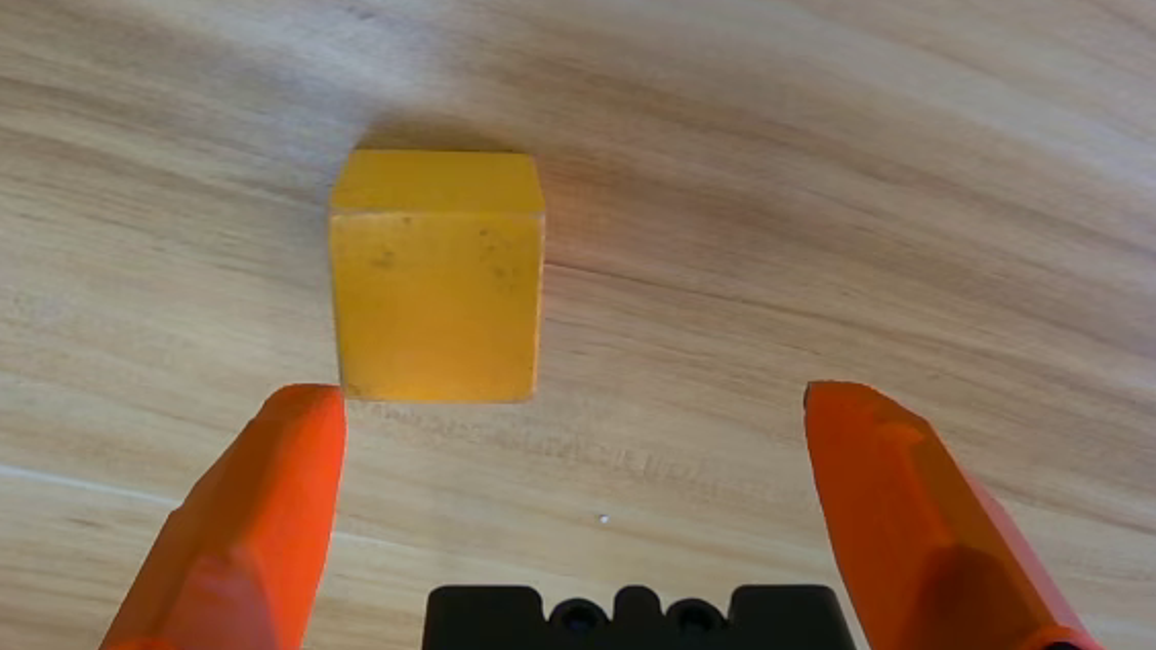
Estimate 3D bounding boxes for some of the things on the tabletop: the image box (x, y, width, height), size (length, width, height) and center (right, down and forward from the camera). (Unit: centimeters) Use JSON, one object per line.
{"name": "yellow wooden block", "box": [328, 150, 217, 252], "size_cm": [4.0, 3.8, 3.9], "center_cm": [-2.8, -1.3, 16.7]}

